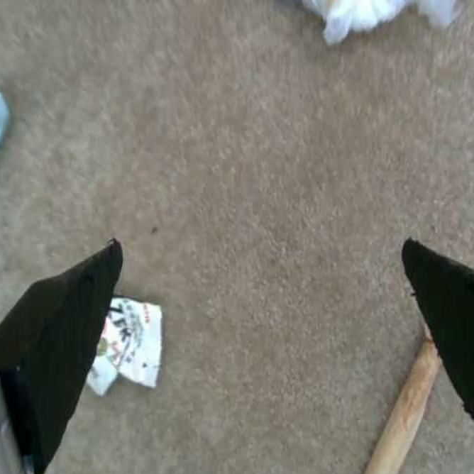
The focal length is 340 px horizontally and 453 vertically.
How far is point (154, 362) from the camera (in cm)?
26.7
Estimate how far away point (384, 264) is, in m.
0.259
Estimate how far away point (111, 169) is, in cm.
29.5
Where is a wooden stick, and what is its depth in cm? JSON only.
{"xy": [402, 426], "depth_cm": 24.6}
